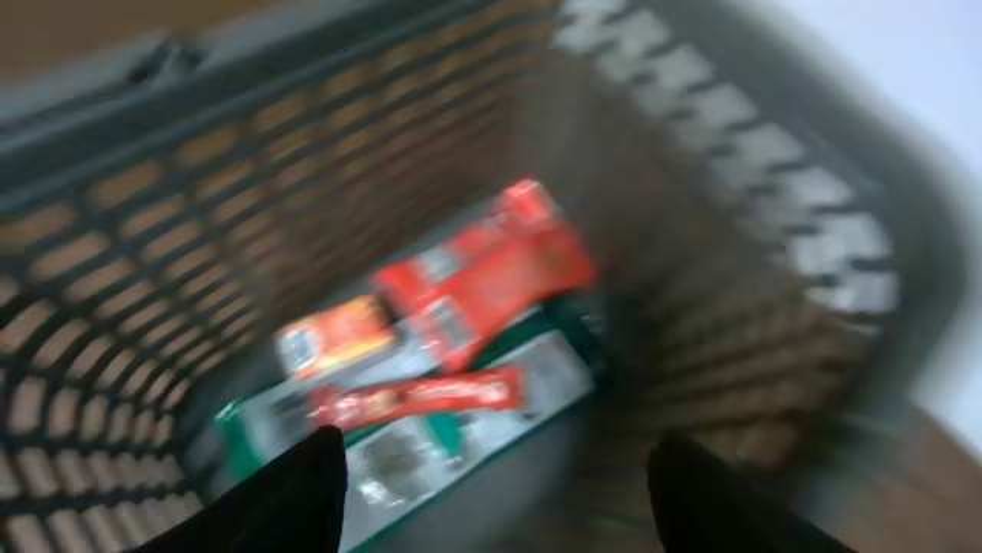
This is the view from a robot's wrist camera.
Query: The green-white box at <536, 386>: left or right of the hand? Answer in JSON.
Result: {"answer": "right"}
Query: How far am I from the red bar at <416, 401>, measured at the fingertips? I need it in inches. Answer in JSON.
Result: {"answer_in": 11.5}
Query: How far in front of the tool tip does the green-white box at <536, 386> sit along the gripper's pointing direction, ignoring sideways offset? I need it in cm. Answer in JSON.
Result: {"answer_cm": 25.8}
